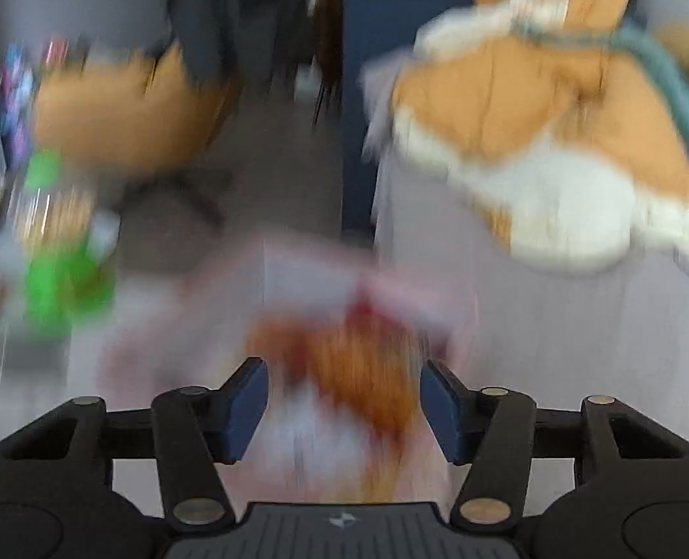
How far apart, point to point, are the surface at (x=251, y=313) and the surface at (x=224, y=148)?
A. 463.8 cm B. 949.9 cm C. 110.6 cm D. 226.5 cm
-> D
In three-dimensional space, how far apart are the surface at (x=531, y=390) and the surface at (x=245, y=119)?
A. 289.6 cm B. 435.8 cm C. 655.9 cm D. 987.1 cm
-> A
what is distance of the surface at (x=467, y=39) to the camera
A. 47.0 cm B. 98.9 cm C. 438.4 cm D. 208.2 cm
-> B
